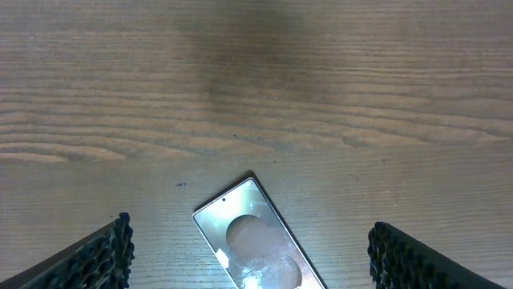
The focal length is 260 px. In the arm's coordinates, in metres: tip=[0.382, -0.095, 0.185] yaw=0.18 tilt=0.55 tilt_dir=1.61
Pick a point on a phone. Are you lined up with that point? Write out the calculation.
Phone: pixel (259, 253)
Going straight down, the gripper lands at: (242, 192)
Gap right in the picture ~ 0.019 m
Gap up in the picture ~ -0.064 m
Picture right, in the arm's axes = (cos(yaw), sin(yaw)) = (cos(0.18), sin(0.18)) = (0.984, 0.179)
Picture up, in the arm's axes = (-sin(yaw), cos(yaw)) = (-0.179, 0.984)
Move = gap right * picture right + gap up * picture up = 0.019 * (0.984, 0.179) + (-0.064) * (-0.179, 0.984) = (0.030, -0.060) m
Goal = tip + move = (0.382, -0.095) + (0.030, -0.060) = (0.412, -0.155) m
Length of the move = sqrt(0.030**2 + (-0.060)**2) = 0.067 m
Lined up (within 0.02 m)? 0.067 >= 0.02, so no
